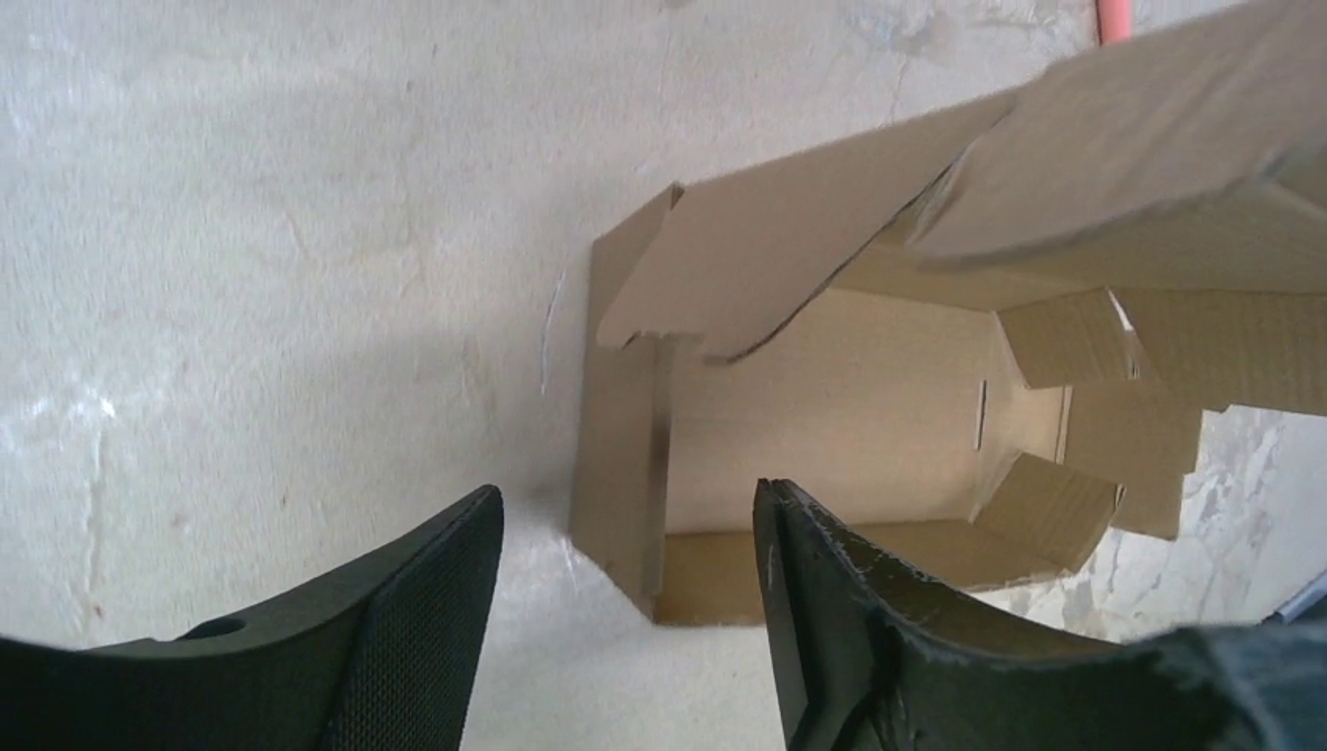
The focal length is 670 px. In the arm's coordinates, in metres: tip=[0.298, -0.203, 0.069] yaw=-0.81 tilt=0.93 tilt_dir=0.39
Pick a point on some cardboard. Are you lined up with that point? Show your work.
Cardboard: at (933, 319)
Spot straight below the gripper: (600, 477)
Offset right in the picture ≈ 0.152 m
Offset up in the picture ≈ 0.050 m
Picture right, in the arm's axes = (cos(yaw), sin(yaw)) = (cos(-0.81), sin(-0.81)) = (0.689, -0.724)
Picture up, in the arm's axes = (-sin(yaw), cos(yaw)) = (0.724, 0.689)
Move = offset right * picture right + offset up * picture up = 0.152 * (0.689, -0.724) + 0.050 * (0.724, 0.689) = (0.141, -0.076) m
New position = tip + move = (0.298, -0.203) + (0.141, -0.076) = (0.439, -0.279) m
Length of the move = sqrt(0.141^2 + (-0.076)^2) = 0.160 m
Lined up (within 0.02 m)? 0.160 >= 0.02, so no
